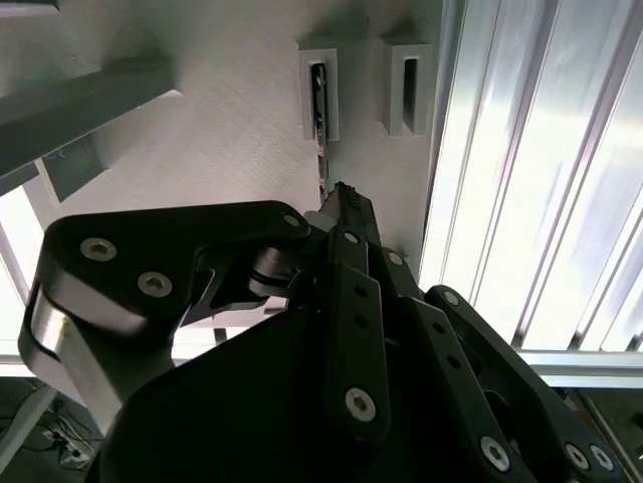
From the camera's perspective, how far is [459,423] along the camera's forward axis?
0.232ft

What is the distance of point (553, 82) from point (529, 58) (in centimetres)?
1.6

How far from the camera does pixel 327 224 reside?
13.9 cm

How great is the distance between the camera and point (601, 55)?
17.6 centimetres

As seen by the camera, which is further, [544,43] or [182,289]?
[544,43]

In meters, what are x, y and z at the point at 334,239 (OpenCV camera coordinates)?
(0.004, 0.001, 0.119)

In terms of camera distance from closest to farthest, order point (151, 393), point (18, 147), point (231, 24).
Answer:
point (151, 393)
point (18, 147)
point (231, 24)

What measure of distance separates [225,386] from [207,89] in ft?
0.489

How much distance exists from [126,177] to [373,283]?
0.503ft

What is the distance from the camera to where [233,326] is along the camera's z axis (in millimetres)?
259

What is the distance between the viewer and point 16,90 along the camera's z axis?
0.179m

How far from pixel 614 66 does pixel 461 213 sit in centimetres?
9.4

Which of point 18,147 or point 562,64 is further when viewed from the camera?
point 562,64

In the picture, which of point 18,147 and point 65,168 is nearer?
point 18,147

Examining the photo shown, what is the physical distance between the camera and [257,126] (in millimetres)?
187

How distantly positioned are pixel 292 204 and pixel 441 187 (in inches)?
3.09

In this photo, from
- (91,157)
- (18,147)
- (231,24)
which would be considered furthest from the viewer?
(91,157)

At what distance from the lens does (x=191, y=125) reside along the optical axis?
0.612ft

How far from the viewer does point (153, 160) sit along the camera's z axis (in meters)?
0.195

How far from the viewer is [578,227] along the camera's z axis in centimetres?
22.0

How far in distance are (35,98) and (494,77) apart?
0.178 meters

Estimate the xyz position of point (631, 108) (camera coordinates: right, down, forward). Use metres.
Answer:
(0.148, -0.062, 0.187)

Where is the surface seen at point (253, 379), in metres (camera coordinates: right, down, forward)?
(-0.012, 0.025, 0.070)
